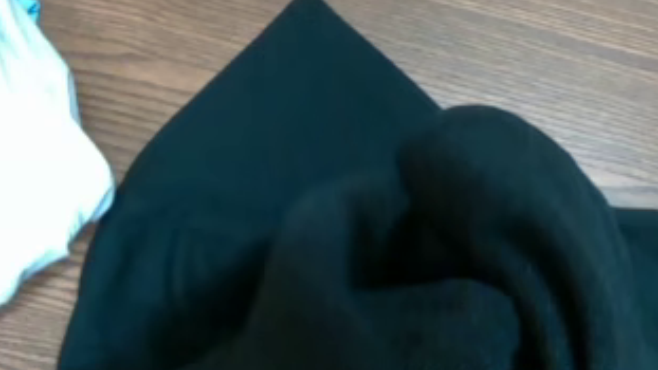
[INFO] depth of pixel <589, 72>: 17.9 inches
[INFO] range pixel <458, 30> to pixel <136, 227>: 9.4 inches
[INFO] nearer to lens (pixel <458, 30> / pixel <15, 81>): Pixel <15, 81>
[INFO] pixel <159, 193> distance from lens: 16.1 inches
